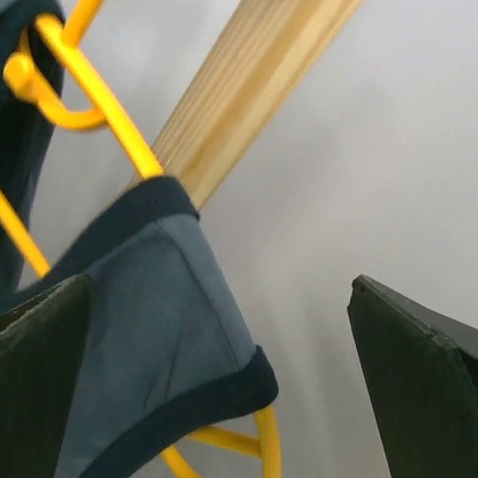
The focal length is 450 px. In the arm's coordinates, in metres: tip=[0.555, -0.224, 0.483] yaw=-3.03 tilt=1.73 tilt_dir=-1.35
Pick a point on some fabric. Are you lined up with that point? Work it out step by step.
Fabric: pixel (173, 363)
Spot straight below the gripper: (216, 286)
Offset right in the image ≈ 0.000 m
Offset up in the image ≈ -0.015 m
Image right, in the arm's axes = (cos(yaw), sin(yaw)) = (cos(-3.03), sin(-3.03)) = (-0.994, -0.111)
Image up, in the arm's axes = (-sin(yaw), cos(yaw)) = (0.111, -0.994)
Move = offset right · image right + offset up · image up = 0.000 · (-0.994, -0.111) + (-0.015) · (0.111, -0.994) = (-0.002, 0.015) m
New position = tip + move = (0.555, -0.224) + (-0.002, 0.015) = (0.553, -0.209) m
Distance to move = √((-0.002)² + 0.015²) = 0.015 m
Lined up (within 0.02 m)? 0.015 < 0.02, so yes
